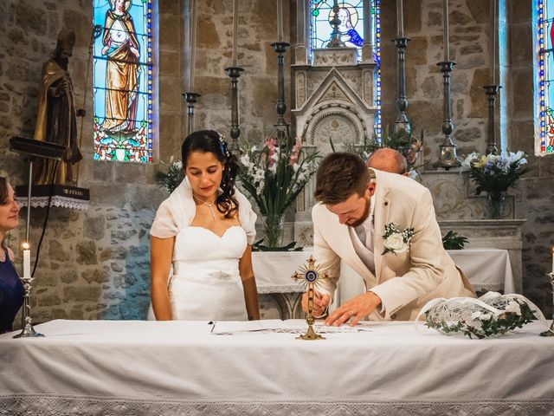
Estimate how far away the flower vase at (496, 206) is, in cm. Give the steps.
Endpoints: (496, 191), (496, 219)
True size: about 26.7 cm
Size in pixels = 219 - 191 = 28 px
Focal length: about 810 px
Distance from the camera = focal length * true size / size in pixels = 810 * 26.7 / 28 = 772.4 cm
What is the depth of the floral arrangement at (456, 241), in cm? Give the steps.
Endpoints: (442, 240), (467, 240)
True size: about 21.7 cm
Size in pixels = 467 - 442 = 25 px
Distance from the camera = focal length * true size / size in pixels = 810 * 21.7 / 25 = 703.1 cm
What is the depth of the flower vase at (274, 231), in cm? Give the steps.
Endpoints: (275, 214), (275, 248)
True size: about 28.3 cm
Size in pixels = 248 - 214 = 34 px
Distance from the camera = focal length * true size / size in pixels = 810 * 28.3 / 34 = 674.2 cm
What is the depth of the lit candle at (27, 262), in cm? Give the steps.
Endpoints: (27, 242), (27, 279)
True size: about 14.0 cm
Size in pixels = 279 - 242 = 37 px
Distance from the camera = focal length * true size / size in pixels = 810 * 14.0 / 37 = 306.5 cm
